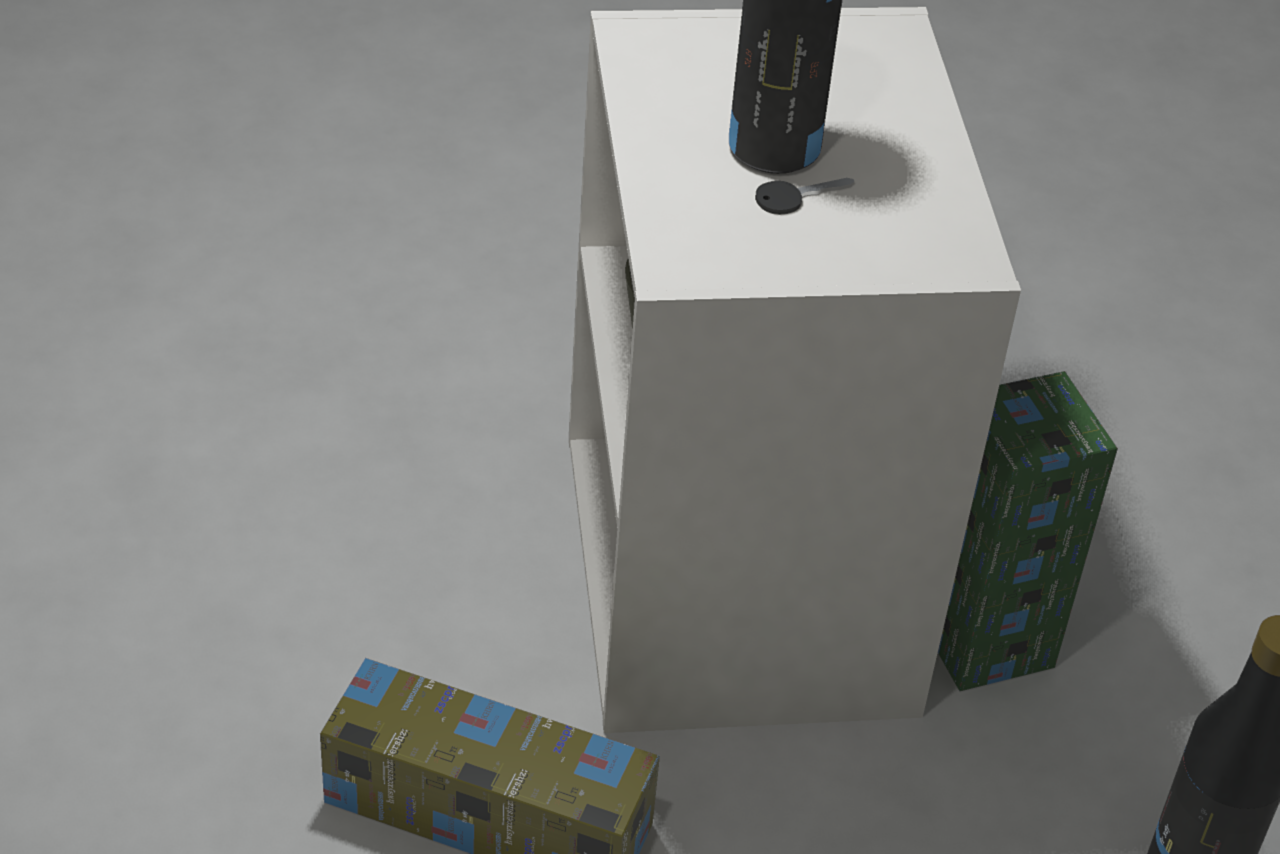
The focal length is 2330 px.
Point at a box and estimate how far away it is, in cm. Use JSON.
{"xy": [1026, 532], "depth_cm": 142.2}
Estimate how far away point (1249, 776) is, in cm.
130.4
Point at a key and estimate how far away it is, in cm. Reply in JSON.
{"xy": [791, 195], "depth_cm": 128.8}
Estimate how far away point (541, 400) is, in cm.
169.2
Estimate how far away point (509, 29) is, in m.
2.020
